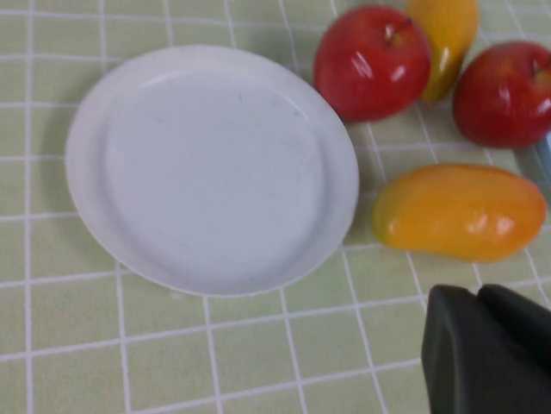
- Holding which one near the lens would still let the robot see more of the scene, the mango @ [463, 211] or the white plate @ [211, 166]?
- the mango
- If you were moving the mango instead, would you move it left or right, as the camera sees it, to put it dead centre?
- left
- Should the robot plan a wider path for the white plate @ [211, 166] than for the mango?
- yes
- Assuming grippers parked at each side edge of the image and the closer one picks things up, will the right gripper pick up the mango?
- yes
